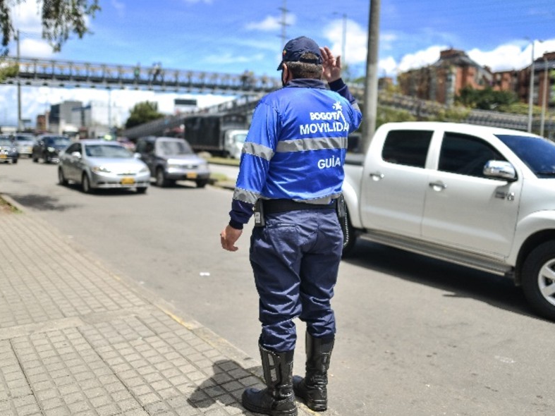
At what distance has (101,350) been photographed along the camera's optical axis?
4.04 meters

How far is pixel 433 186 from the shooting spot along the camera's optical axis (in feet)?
21.3

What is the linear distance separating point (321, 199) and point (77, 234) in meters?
7.35

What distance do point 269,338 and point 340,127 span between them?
127 centimetres

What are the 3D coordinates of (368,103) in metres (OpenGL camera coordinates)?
(2.27, 2.61, -13.80)

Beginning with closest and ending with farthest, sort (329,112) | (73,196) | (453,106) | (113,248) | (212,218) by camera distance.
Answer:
(329,112), (113,248), (212,218), (73,196), (453,106)

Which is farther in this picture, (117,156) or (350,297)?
(117,156)

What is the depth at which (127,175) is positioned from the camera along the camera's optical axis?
15.7 metres

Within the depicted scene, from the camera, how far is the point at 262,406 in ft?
10.4

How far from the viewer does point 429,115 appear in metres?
59.1

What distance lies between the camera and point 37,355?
3.94 m

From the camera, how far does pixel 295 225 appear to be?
3.02m

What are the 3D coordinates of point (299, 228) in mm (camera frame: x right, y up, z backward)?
(119, -110, -3026)

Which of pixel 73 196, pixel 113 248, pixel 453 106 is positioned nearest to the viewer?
pixel 113 248

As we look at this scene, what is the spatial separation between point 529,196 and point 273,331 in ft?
12.1

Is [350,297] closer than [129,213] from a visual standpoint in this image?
Yes

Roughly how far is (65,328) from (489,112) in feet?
228

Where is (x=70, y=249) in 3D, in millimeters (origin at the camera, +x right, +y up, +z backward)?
(-2800, -568, -7499)

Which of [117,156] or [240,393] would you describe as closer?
[240,393]

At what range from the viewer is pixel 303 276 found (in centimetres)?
319

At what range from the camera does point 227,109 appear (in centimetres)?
5470

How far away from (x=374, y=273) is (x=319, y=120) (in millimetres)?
4362

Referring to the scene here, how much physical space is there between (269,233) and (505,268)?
3700 millimetres
